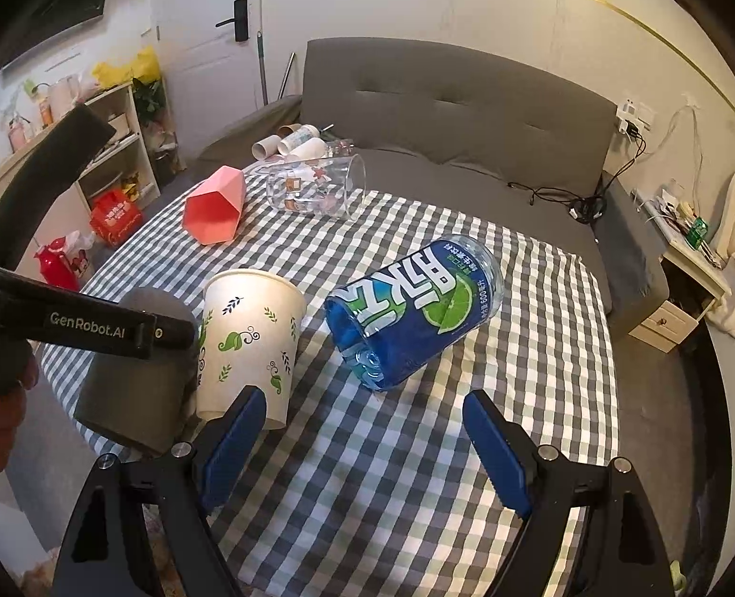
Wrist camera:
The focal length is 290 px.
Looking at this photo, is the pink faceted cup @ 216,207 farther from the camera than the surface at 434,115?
no
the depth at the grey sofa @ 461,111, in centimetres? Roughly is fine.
roughly 80 centimetres
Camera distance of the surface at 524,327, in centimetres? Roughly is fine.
roughly 22 centimetres
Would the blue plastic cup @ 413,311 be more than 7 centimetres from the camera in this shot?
yes
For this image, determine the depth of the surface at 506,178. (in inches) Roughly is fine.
roughly 34 inches
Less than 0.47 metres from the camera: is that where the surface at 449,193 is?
no
